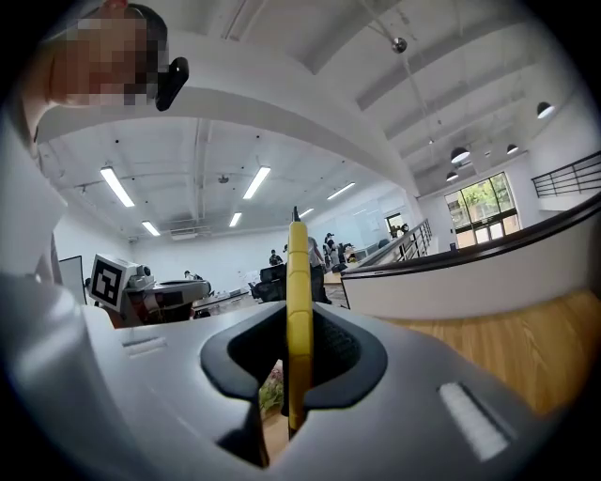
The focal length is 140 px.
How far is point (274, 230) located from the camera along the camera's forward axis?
6511 mm

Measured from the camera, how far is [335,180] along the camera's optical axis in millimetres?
5478

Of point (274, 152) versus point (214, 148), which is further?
point (274, 152)

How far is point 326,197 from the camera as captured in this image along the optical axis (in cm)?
621.4

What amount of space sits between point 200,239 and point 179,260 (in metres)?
1.157

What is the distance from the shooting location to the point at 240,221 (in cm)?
586.7

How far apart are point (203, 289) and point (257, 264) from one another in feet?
19.594

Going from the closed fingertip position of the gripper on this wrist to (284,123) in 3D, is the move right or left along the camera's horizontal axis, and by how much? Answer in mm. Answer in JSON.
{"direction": "left", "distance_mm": 113}

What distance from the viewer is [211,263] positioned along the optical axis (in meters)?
4.989

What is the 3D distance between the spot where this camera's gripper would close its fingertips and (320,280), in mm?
1371

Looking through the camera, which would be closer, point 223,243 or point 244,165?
point 244,165

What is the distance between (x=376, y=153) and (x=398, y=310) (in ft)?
7.123

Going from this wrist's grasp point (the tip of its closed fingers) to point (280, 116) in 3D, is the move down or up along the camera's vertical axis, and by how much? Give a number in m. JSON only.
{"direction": "up", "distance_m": 0.927}

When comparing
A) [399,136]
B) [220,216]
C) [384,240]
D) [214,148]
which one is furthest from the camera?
[220,216]

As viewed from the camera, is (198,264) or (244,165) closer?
(244,165)

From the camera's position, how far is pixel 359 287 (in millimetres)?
759

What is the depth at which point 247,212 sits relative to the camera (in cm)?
595.5

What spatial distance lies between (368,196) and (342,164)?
64.59 inches

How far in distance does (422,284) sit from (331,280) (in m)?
1.353

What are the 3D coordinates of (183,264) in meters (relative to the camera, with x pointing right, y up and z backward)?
(-4.380, -1.048, -4.451)

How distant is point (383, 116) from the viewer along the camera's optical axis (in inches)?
100.78

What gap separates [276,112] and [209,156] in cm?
267.5

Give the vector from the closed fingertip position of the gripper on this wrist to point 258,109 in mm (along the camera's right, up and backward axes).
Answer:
(-265, 900, -633)

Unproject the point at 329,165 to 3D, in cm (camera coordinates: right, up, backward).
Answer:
(97.4, 234.8, -437.1)

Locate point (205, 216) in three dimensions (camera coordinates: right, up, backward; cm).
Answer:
(-372.9, 79.8, -499.5)

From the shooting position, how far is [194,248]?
479.3 cm

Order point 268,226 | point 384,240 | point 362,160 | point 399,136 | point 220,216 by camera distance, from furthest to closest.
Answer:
point 268,226, point 220,216, point 384,240, point 399,136, point 362,160
